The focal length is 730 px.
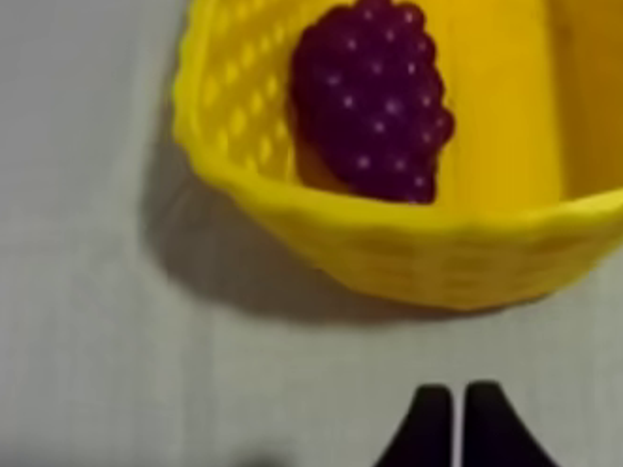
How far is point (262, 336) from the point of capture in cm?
31.2

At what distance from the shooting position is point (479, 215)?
199 mm

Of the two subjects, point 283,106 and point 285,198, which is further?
point 283,106

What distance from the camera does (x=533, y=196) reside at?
0.319m

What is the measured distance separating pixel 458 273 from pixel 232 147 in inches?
3.58

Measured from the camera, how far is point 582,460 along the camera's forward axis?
27.3 cm

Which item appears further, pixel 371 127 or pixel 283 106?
pixel 283 106

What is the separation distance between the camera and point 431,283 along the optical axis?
0.258 m

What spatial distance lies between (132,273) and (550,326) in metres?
0.189

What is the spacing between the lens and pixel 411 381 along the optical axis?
29.6 cm

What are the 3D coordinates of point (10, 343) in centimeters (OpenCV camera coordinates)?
(-14.6, 5.1, 32.6)

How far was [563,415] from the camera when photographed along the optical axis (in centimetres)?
28.2

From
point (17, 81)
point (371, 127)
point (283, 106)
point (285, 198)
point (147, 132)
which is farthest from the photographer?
point (17, 81)

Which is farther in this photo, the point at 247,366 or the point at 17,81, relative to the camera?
the point at 17,81

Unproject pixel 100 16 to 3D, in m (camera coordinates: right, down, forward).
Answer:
(-0.126, -0.126, 0.401)

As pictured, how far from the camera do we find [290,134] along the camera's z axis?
1.076ft

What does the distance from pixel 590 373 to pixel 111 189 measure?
0.239 metres

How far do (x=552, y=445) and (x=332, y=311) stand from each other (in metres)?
0.109

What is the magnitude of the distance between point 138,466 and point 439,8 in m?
0.270

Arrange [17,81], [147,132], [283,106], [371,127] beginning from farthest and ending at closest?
[17,81], [147,132], [283,106], [371,127]

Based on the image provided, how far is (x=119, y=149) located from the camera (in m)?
0.361

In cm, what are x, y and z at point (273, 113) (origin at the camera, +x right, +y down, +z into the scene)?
(-1.7, -5.2, 31.4)

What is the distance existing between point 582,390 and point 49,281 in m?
0.249
